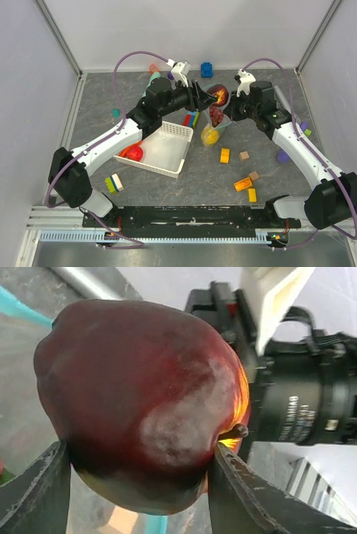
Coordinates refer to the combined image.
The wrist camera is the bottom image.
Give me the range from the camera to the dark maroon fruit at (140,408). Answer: 12.6 centimeters
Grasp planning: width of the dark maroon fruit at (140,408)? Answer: 6.9 centimeters
